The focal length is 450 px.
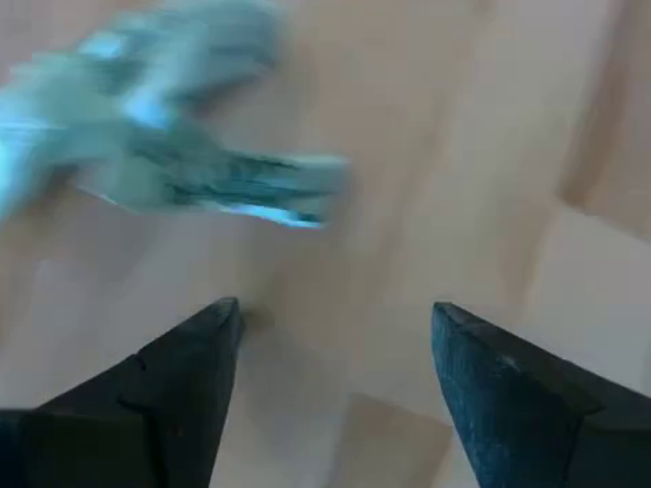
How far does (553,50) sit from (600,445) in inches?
4.71

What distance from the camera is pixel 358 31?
12.3 cm

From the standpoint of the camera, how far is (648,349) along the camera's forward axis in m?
0.140

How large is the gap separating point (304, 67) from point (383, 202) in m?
0.041

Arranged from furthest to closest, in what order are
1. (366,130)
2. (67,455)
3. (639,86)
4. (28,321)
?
(639,86) → (366,130) → (28,321) → (67,455)

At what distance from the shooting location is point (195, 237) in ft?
0.357

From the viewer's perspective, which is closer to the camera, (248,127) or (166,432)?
(166,432)

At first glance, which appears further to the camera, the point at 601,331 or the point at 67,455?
the point at 601,331

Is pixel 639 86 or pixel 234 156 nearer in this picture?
pixel 234 156

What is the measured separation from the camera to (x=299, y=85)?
0.386ft

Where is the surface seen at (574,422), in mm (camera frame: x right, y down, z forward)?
(35, 25, 65)

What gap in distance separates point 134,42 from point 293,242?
5.9 centimetres

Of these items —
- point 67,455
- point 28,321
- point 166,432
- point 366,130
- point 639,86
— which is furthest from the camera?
point 639,86

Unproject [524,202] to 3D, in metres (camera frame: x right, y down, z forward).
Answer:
(0.057, -0.012, 0.133)

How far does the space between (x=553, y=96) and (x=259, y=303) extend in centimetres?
10.6

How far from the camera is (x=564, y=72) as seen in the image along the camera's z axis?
13.9 cm

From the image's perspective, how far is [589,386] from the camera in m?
0.069

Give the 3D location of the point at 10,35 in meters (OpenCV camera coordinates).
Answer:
(-0.075, -0.049, 0.101)

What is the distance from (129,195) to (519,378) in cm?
8.7

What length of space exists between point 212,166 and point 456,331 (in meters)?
0.067

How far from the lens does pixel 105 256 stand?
0.104m

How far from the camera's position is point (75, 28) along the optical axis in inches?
4.13

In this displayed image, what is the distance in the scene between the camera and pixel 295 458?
112mm
